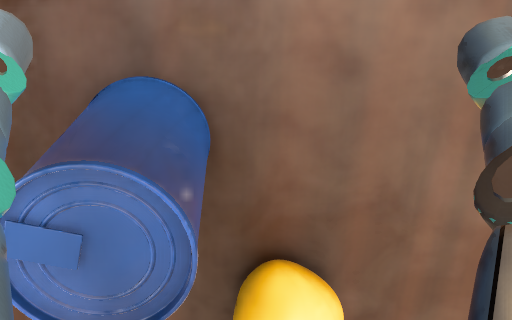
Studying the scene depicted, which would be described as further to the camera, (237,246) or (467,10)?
(237,246)

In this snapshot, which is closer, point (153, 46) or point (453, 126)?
point (153, 46)

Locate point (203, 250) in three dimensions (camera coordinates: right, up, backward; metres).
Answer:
(-0.031, -0.054, -0.285)

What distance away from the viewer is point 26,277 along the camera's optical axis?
0.525 feet

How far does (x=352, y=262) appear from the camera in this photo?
0.294 meters

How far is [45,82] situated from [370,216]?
192 mm

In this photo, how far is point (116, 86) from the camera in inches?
9.12

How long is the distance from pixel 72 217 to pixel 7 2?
13.1cm

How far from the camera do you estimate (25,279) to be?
161 mm

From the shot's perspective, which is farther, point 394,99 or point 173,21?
point 394,99

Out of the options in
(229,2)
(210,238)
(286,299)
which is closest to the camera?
(229,2)

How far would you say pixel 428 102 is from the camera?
25.5 centimetres

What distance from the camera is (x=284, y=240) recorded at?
0.936 feet

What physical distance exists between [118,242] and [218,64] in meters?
0.116

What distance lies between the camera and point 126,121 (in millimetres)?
181

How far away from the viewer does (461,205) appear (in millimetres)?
282

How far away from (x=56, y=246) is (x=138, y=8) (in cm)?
12.5

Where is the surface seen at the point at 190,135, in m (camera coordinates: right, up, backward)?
(-0.029, 0.011, -0.208)

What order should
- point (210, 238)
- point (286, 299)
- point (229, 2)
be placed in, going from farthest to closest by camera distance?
point (210, 238) → point (286, 299) → point (229, 2)

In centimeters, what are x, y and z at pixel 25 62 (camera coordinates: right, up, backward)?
(-4.5, 1.9, -9.4)

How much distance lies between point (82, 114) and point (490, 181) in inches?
6.93

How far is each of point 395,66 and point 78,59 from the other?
0.160 metres

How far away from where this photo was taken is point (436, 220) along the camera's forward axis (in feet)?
0.935
